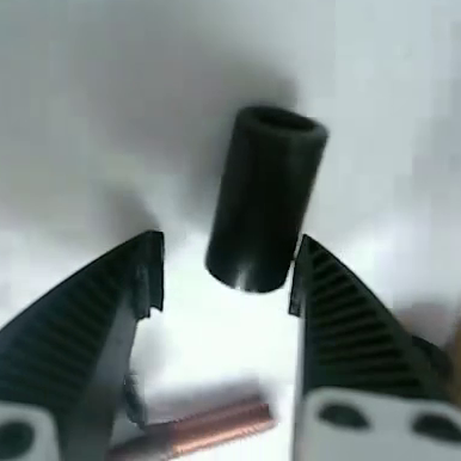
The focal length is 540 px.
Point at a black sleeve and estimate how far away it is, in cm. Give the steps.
Position in the image: (265, 194)
Edges: (236, 288), (286, 110)
Size in the image = sqrt((286 - 236)^2 + (288 - 110)^2) = 185 px
True size ≈ 3.8 cm
Distance from the camera = focal length * true size / size in the image = 540 * 3.8 / 185 = 11.1 cm
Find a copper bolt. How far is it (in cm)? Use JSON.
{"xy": [195, 425], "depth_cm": 13.5}
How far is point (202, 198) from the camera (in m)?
0.12
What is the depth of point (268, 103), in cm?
10.8
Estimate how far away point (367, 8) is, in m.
0.10
